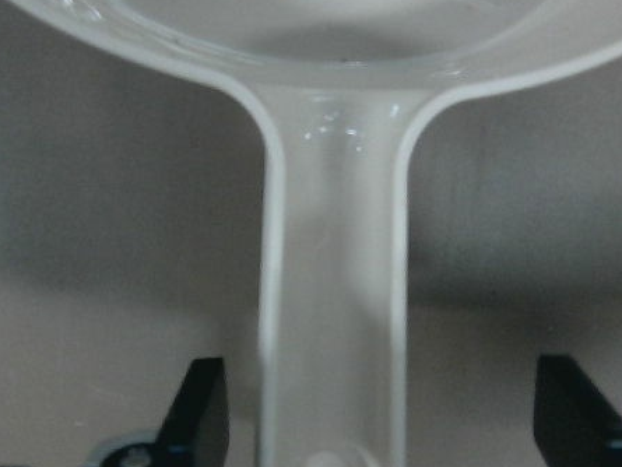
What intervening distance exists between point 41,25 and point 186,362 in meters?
0.114

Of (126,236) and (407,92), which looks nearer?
(407,92)

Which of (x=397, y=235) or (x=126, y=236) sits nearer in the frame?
(x=397, y=235)

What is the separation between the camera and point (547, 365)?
142 mm

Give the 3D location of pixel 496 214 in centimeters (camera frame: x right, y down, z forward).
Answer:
(6.2, -0.6, 21.5)

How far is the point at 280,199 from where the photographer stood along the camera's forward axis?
0.505 feet

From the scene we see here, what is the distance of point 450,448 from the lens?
0.722 feet

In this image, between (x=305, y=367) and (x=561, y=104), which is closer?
(x=305, y=367)

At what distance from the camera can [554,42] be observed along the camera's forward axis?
0.164m

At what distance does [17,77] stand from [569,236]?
0.185 metres

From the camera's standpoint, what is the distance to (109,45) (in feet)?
0.468

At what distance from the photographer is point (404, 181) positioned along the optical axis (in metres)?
0.152

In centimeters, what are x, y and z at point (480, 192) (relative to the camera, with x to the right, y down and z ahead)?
(5.6, -1.4, 21.4)

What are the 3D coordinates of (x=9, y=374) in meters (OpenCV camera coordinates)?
(-0.097, 0.045, 0.209)

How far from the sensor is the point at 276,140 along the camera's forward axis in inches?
5.97

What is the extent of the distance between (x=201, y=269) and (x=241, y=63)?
7.0cm

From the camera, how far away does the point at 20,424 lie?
0.689 feet

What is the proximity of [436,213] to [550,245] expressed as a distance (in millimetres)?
41

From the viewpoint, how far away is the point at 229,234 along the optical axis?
20.9cm
